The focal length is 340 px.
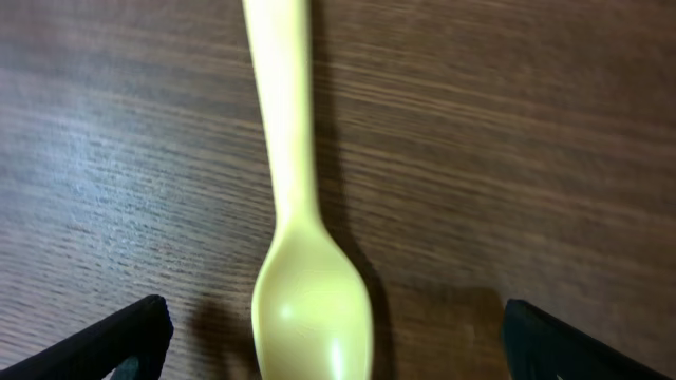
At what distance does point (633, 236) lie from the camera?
0.102 meters

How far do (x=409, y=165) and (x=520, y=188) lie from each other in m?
0.035

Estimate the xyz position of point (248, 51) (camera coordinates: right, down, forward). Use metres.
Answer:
(-0.030, -0.048, 0.120)

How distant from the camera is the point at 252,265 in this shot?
10.6 centimetres

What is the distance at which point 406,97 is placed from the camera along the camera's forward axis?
114 mm

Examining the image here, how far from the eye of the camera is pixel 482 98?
0.370 ft

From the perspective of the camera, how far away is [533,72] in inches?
4.48

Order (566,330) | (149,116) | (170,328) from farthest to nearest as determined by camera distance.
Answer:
(149,116) > (170,328) > (566,330)

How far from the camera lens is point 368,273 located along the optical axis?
10.4cm

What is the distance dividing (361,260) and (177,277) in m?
0.057

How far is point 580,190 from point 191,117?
0.420 ft

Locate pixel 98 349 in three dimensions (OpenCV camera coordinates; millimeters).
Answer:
(-47, 32, 68)

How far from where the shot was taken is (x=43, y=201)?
0.113 meters

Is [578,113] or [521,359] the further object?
[578,113]

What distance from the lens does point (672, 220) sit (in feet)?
0.337

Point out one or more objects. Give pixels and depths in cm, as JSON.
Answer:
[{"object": "yellow spoon", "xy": [301, 211], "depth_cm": 10.4}]

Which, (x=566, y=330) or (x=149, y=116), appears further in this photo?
(x=149, y=116)

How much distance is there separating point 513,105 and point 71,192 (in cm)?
15.0
